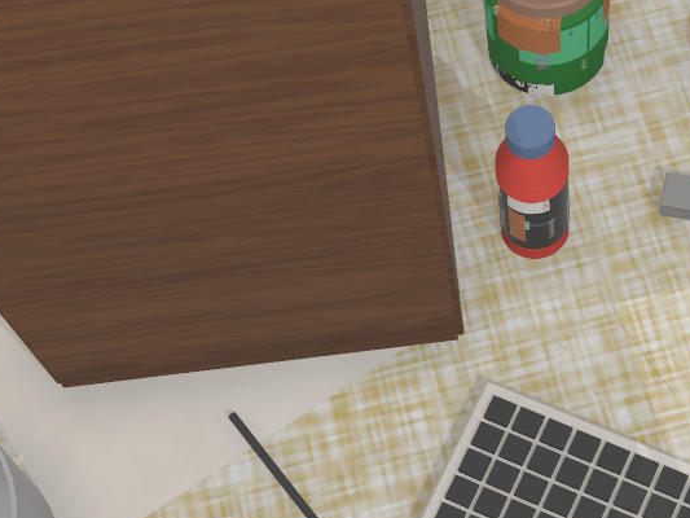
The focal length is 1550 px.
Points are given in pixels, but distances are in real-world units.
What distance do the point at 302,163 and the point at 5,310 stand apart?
23.2 cm

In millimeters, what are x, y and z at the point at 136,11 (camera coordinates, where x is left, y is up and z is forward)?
(89, 106, 667)

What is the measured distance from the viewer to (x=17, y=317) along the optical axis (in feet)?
3.051

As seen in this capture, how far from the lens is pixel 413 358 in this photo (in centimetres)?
100.7

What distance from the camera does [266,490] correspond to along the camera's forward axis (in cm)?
98.1

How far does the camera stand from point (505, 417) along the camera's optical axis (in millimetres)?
963

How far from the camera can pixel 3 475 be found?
100.5 centimetres

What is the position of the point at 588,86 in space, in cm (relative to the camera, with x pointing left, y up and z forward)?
(-17.0, 12.1, 107.9)

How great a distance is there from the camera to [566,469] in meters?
0.943

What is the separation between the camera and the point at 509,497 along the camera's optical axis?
0.943m

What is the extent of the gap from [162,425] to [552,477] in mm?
255

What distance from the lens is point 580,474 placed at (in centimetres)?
94.0

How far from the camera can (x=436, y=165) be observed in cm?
80.9

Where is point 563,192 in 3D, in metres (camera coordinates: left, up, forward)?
(-0.137, 0.042, 0.964)
